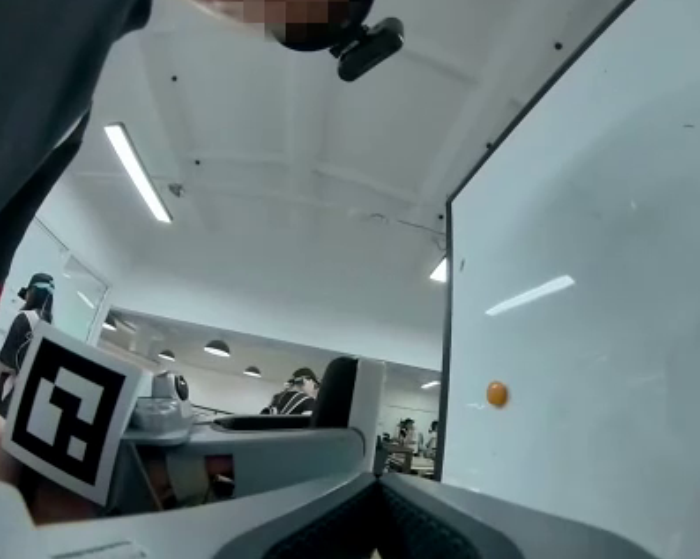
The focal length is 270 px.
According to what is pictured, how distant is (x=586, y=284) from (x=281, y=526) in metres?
0.298

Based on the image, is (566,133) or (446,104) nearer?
(566,133)

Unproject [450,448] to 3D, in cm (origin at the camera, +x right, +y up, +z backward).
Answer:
(14.1, -23.5, -30.6)

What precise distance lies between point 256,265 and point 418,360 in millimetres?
3075

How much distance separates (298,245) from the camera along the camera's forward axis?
4.212 m

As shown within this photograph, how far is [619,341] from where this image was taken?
15.1cm

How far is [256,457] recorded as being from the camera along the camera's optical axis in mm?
118

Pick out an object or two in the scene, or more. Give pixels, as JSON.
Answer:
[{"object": "whiteboard", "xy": [693, 339]}]

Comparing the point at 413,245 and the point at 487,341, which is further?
the point at 413,245

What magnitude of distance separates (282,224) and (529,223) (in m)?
3.772

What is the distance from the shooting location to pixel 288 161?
9.821 feet

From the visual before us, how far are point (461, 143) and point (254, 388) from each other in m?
5.215

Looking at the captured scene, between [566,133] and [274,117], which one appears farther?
[274,117]

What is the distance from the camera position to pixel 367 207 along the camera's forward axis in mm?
3388

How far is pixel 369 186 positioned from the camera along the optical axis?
310.5 cm

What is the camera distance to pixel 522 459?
19.3 cm

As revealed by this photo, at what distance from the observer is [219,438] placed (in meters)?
0.118

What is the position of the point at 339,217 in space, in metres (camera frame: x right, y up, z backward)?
(-0.142, 0.811, -3.562)
